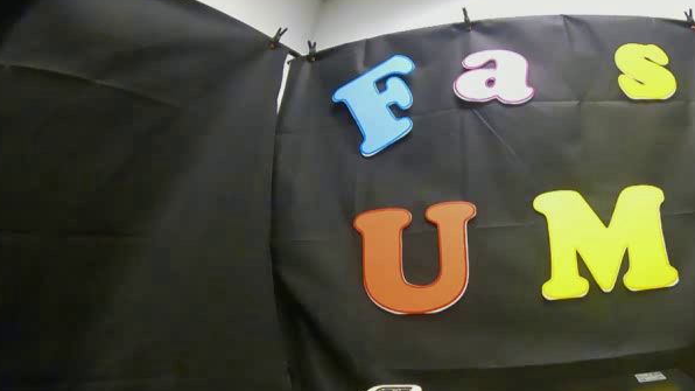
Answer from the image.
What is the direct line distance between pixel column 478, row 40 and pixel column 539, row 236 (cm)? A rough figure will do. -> about 70 centimeters
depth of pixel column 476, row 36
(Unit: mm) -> about 1009 millimeters
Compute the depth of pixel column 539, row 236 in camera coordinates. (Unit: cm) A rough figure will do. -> about 74 centimeters
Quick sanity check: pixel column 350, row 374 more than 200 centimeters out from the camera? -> no
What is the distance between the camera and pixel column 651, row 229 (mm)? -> about 614 millimeters
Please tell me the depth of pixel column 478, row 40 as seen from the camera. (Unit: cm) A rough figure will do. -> about 100 centimeters
